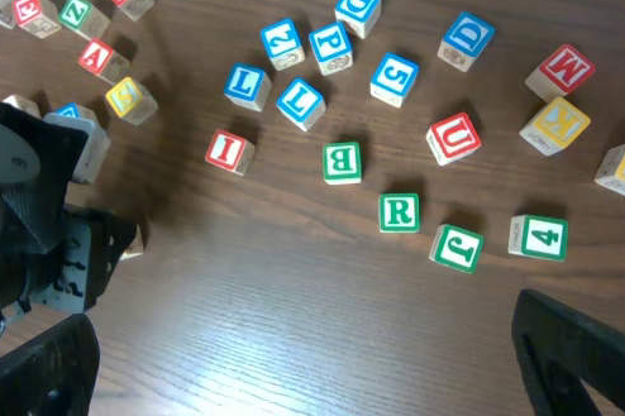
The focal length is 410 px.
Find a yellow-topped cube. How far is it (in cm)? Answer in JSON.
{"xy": [561, 123], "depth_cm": 30.8}
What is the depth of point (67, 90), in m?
0.431
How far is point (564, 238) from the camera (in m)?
0.298
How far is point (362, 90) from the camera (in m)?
0.371
